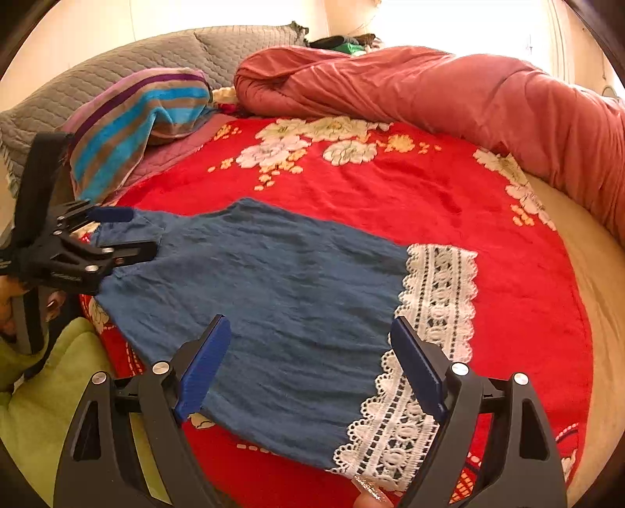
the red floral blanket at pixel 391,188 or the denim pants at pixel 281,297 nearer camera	denim pants
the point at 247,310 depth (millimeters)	196
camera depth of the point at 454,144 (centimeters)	41.6
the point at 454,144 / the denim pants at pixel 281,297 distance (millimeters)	494
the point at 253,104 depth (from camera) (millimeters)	722
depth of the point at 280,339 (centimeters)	17.3
